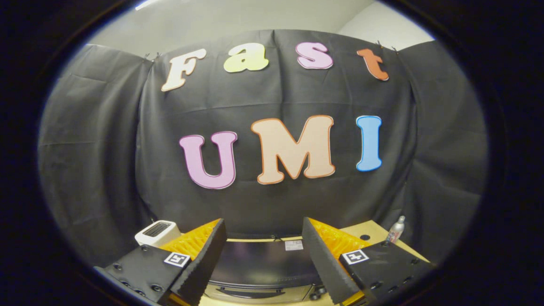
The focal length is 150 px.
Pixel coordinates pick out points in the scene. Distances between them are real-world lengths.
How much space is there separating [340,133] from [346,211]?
44.5 centimetres

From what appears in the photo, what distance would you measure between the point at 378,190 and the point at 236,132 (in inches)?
31.59

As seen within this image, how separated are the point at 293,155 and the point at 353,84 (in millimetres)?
538

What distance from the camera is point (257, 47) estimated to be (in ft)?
2.127

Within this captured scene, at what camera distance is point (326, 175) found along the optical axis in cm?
65.1

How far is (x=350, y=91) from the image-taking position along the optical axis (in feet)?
2.115

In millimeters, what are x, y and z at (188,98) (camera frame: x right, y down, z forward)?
(-416, -325, 652)

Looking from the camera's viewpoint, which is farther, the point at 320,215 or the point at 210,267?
the point at 320,215

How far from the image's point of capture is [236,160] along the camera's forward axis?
0.652 m

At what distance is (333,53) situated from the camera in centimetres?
64.1

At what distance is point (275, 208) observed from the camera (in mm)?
660

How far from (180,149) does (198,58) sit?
619 mm

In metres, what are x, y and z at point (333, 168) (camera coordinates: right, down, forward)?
(0.275, 0.077, 0.651)

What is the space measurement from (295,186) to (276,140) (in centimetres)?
24.1

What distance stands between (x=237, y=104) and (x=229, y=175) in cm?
36.5

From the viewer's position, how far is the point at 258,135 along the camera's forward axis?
64.7cm

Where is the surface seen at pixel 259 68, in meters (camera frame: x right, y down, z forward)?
(-0.056, -0.477, 0.652)

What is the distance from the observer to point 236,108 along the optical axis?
647 millimetres

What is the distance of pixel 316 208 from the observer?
662 mm

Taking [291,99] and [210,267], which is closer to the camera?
[210,267]
